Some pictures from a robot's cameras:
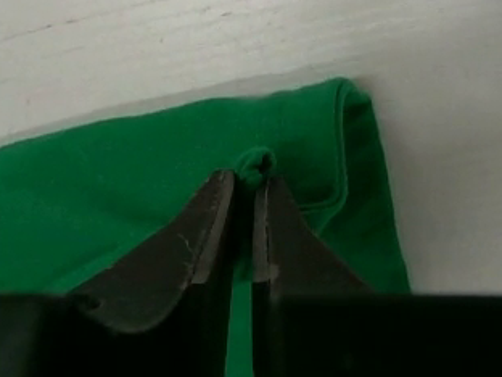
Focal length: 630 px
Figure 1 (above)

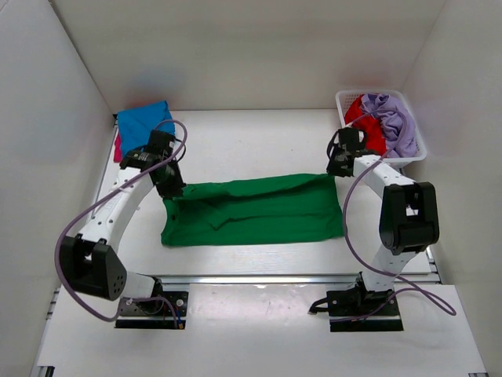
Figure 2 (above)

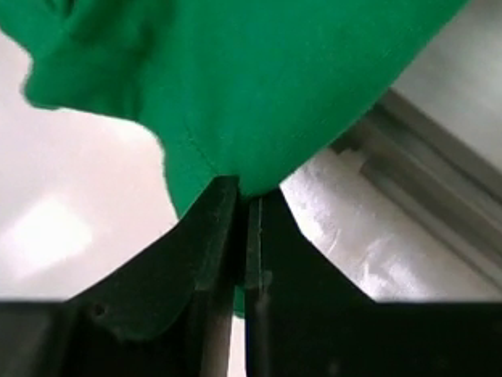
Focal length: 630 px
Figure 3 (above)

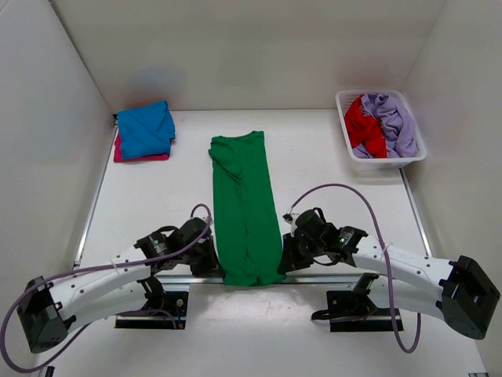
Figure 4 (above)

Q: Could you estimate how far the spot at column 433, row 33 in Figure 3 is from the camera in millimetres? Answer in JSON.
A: {"result_mm": 142}
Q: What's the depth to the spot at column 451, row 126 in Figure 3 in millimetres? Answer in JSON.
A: {"result_mm": 168}
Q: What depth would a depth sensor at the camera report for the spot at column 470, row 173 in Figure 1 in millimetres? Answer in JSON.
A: {"result_mm": 196}
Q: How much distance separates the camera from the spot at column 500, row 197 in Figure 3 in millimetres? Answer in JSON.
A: {"result_mm": 170}
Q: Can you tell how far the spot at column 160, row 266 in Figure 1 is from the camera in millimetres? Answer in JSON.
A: {"result_mm": 91}
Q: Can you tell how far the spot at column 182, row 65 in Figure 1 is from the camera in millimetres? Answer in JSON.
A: {"result_mm": 203}
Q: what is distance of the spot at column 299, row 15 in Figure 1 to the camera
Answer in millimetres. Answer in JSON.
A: {"result_mm": 190}
